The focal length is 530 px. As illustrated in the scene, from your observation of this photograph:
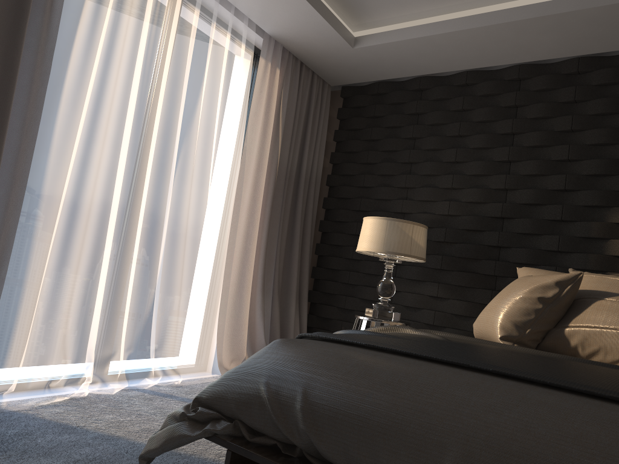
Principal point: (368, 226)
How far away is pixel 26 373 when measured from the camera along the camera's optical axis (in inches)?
102

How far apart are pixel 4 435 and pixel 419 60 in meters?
3.30

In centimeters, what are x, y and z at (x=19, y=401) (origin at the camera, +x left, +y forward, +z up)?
(164, 250, -82)

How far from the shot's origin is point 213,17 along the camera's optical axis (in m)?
3.40

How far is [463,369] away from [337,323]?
2.74 metres

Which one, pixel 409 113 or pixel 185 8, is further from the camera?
pixel 409 113

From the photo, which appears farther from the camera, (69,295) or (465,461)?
(69,295)

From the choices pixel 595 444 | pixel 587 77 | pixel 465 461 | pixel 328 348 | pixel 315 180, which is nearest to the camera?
pixel 595 444

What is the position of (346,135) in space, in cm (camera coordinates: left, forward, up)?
(18, 456, 79)

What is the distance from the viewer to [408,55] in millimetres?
3878

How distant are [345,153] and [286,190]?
67cm

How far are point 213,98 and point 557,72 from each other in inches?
90.9

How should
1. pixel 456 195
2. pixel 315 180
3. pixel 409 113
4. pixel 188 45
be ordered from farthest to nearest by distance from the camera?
pixel 315 180 → pixel 409 113 → pixel 456 195 → pixel 188 45

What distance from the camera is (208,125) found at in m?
3.48

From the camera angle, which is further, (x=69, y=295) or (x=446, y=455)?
(x=69, y=295)

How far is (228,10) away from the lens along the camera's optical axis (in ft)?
11.6

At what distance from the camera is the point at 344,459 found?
1429mm

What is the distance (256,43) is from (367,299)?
2.15m

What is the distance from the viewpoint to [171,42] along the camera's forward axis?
3.10 metres

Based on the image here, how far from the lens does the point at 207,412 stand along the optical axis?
5.59 feet

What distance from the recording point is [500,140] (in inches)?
147

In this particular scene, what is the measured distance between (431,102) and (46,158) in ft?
8.70

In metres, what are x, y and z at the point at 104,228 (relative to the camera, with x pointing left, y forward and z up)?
(1.39, 2.81, -0.01)
